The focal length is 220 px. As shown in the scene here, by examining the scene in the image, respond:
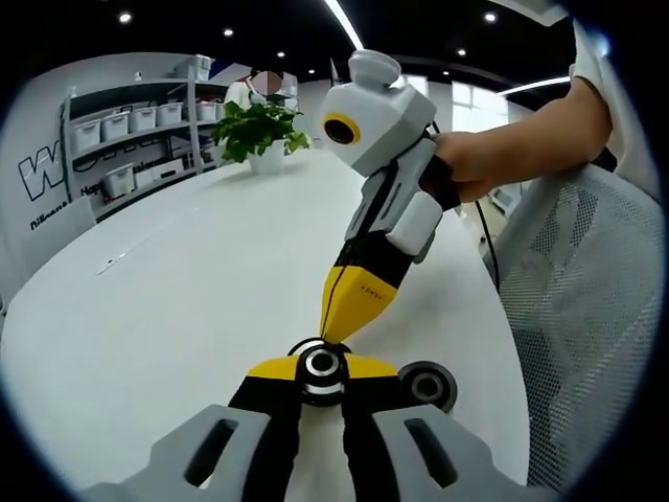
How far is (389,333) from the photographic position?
161 mm

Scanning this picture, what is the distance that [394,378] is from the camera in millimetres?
78

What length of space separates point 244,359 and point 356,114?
7.23 inches

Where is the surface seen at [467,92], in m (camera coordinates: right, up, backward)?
(3.513, 4.141, -3.641)

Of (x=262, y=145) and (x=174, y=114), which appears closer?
(x=262, y=145)

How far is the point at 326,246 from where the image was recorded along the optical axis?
0.28 metres

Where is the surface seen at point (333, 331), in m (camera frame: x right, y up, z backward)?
(0.002, -0.042, -0.117)

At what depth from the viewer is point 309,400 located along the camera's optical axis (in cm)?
10.9

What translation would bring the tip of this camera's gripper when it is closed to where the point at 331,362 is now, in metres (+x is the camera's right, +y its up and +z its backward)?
(-0.002, -0.006, -0.007)

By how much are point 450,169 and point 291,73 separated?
5838 mm

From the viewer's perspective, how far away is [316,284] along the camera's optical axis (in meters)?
0.21

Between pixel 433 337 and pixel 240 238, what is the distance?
276mm

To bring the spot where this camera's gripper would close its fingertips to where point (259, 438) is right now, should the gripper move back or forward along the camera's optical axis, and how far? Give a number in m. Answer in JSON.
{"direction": "back", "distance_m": 0.072}

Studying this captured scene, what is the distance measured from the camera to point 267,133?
26.18 inches

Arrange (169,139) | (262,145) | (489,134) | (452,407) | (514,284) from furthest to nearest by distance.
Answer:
(169,139) → (262,145) → (514,284) → (489,134) → (452,407)

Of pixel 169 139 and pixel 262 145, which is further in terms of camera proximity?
pixel 169 139

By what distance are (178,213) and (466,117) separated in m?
6.23

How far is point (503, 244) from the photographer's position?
0.738ft

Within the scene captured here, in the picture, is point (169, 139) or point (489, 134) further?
point (169, 139)

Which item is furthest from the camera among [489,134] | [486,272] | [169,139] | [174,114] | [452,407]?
[169,139]

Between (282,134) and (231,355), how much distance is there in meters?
0.77

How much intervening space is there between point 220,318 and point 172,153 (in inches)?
114.10

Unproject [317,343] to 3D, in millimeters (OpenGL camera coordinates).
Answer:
(-8, -58, -138)

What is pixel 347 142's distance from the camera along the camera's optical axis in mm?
142

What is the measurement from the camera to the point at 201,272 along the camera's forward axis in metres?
0.23

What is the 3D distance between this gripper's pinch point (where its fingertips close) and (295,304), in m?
0.08

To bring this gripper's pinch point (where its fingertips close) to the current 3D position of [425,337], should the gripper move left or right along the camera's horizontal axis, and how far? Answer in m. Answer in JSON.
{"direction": "right", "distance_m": 0.072}
